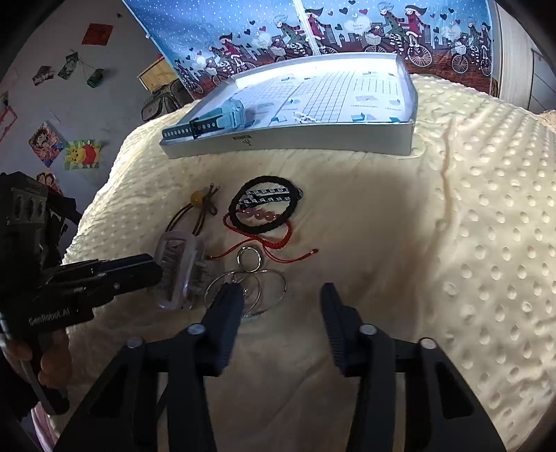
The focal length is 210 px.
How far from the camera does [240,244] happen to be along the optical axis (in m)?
0.17

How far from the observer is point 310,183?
0.17 meters

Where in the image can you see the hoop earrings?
(243, 281)

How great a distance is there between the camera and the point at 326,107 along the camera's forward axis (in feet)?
0.73

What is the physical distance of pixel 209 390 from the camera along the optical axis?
11.2 cm

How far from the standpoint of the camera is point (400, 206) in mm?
137

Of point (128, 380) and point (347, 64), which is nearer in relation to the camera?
point (128, 380)

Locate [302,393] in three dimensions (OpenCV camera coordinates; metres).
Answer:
(0.013, 0.092, 0.098)

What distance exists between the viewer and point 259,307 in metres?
0.14

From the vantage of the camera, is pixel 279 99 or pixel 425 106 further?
pixel 279 99

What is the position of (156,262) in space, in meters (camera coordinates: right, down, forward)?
(-0.090, 0.020, 0.137)

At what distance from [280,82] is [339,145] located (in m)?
0.24

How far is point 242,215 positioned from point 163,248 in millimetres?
73

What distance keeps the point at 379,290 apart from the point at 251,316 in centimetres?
8.5

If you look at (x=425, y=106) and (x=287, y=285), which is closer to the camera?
(x=287, y=285)

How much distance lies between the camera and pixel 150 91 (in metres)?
1.11

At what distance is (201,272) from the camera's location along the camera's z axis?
6.12 inches
